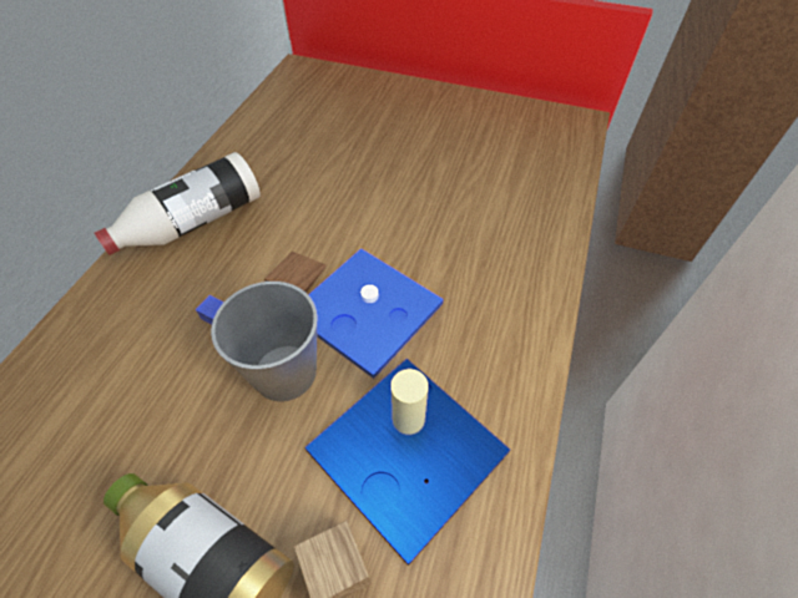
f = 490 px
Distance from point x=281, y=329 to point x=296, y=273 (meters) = 0.098 meters
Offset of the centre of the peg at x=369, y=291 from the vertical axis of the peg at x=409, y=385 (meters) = 0.149 meters
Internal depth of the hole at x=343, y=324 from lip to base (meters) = 0.005 meters
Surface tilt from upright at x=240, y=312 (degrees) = 9 deg
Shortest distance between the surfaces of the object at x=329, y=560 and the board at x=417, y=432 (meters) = 0.016 meters
